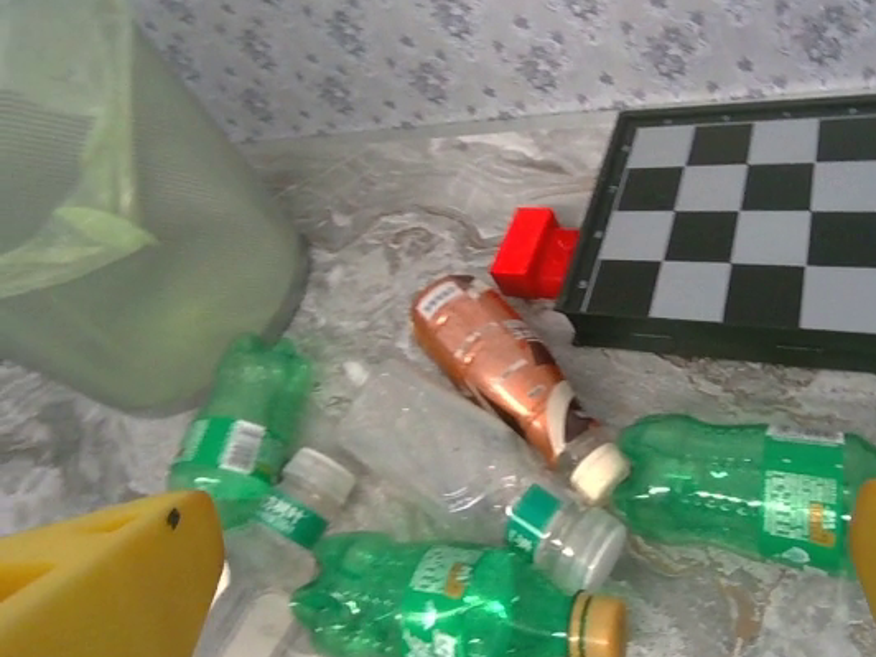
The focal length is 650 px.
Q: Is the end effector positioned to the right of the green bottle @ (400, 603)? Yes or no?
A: Yes.
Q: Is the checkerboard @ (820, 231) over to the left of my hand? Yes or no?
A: No.
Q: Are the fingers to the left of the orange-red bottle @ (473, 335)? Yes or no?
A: No.
